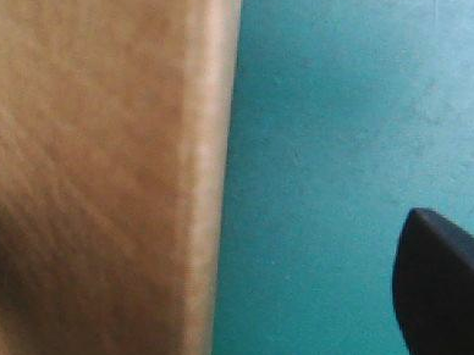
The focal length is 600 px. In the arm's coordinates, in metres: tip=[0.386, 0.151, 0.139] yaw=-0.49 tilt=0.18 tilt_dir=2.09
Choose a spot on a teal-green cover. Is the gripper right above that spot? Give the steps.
Teal-green cover: at (408, 38)
Going straight down, the gripper lands at: (189, 247)
Gap right in the image ≈ 0.049 m
Gap up in the image ≈ 0.035 m
Image right, in the arm's axes = (cos(yaw), sin(yaw)) = (cos(-0.49), sin(-0.49)) = (0.882, -0.471)
Image up, in the arm's axes = (-sin(yaw), cos(yaw)) = (0.471, 0.882)
Move = gap right * image right + gap up * image up = 0.049 * (0.882, -0.471) + 0.035 * (0.471, 0.882) = (0.060, 0.008) m
Target = tip + move = (0.386, 0.151) + (0.060, 0.008) = (0.446, 0.159) m
Distance to move = sqrt(0.060^2 + 0.008^2) = 0.061 m
Lined up (within 0.02 m)? 0.061 >= 0.02, so no
